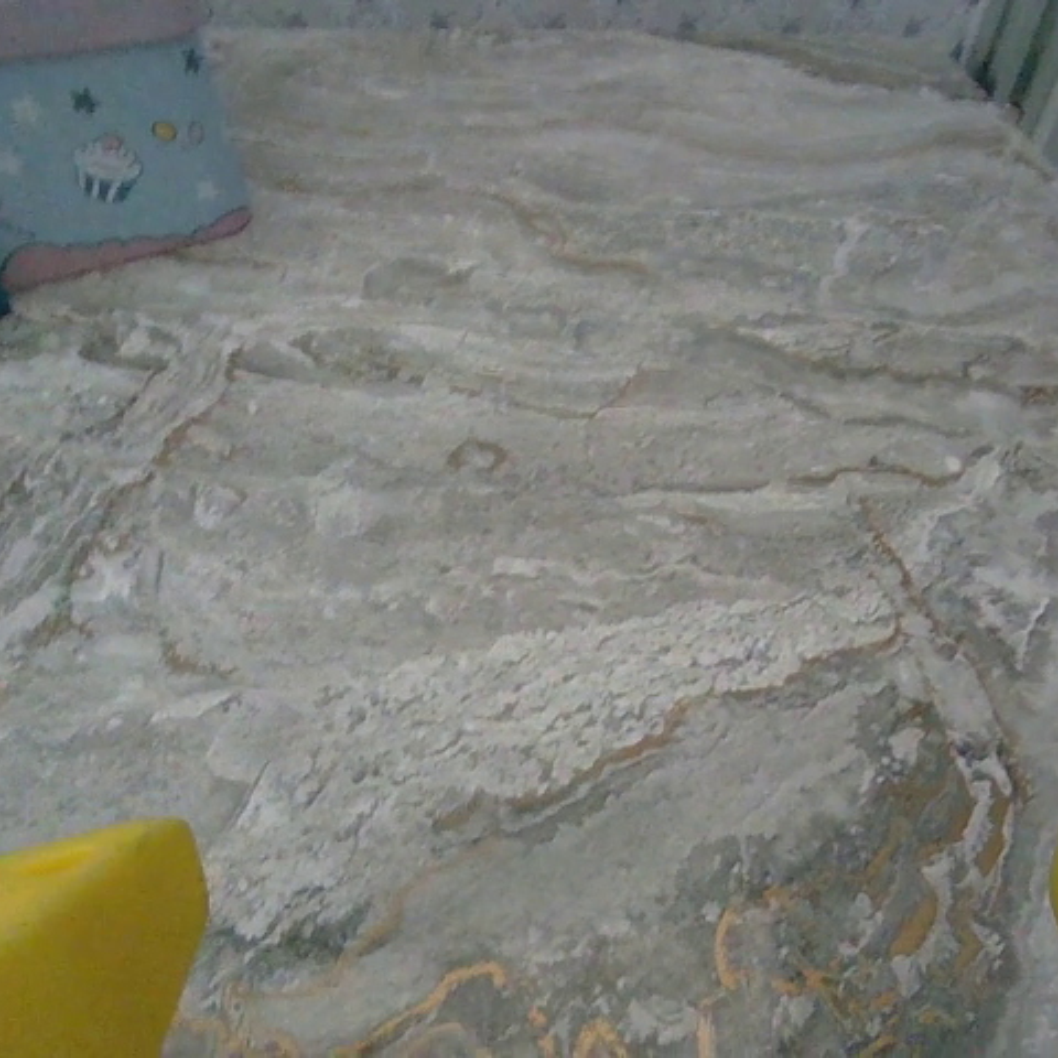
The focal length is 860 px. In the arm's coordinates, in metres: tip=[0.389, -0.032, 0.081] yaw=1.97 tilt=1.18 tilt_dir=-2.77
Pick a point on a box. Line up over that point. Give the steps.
Box: pixel (67, 115)
Spot straight below the gripper: (606, 1007)
Offset right in the picture ≈ -0.146 m
Offset up in the picture ≈ 0.199 m
Picture right, in the arm's axes = (cos(yaw), sin(yaw)) = (cos(1.97), sin(1.97)) = (-0.389, 0.921)
Picture up, in the arm's axes = (-sin(yaw), cos(yaw)) = (-0.921, -0.389)
Move = offset right × picture right + offset up × picture up = -0.146 × (-0.389, 0.921) + 0.199 × (-0.921, -0.389) = (-0.126, -0.212) m
New position = tip + move = (0.389, -0.032) + (-0.126, -0.212) = (0.263, -0.244) m
Distance to move = √((-0.126)² + (-0.212)²) = 0.247 m
Lined up before the move (within 0.02 m)? 0.247 ≥ 0.02, so no
